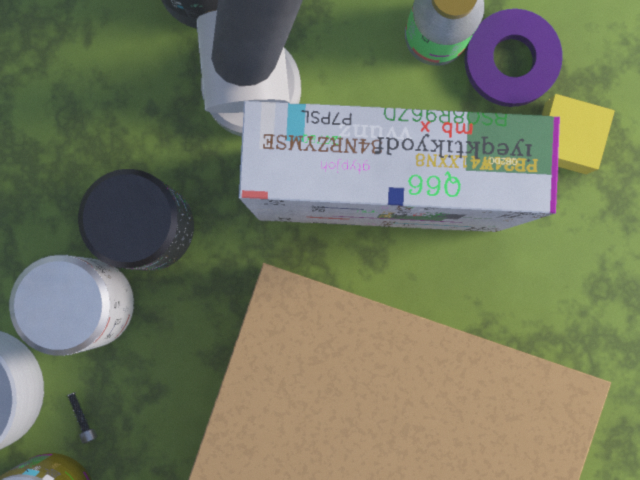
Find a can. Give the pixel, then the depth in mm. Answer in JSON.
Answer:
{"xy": [135, 221], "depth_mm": 874}

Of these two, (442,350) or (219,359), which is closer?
(442,350)

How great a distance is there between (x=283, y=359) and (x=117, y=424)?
164 mm

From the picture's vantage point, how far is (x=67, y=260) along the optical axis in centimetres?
87.4

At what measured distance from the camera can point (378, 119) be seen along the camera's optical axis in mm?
746

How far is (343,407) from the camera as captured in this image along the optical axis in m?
0.902

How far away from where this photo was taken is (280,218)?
955 mm

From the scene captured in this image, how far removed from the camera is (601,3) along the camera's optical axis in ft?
3.289

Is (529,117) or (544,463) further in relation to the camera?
(544,463)

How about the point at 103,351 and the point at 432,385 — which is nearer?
the point at 432,385

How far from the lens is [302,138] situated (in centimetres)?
74.6

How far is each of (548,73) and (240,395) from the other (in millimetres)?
328

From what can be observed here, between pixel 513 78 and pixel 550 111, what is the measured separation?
43mm

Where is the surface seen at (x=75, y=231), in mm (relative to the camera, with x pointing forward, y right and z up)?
(996, -183, 6)

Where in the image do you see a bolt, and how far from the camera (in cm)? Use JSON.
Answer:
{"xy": [82, 421], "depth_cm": 98.1}

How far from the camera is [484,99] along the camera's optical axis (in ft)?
3.280

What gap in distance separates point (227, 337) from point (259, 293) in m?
0.100

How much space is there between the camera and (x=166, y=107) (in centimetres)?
99.9

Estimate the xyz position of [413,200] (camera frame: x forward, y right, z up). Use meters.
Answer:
(0.744, 0.052, 0.022)
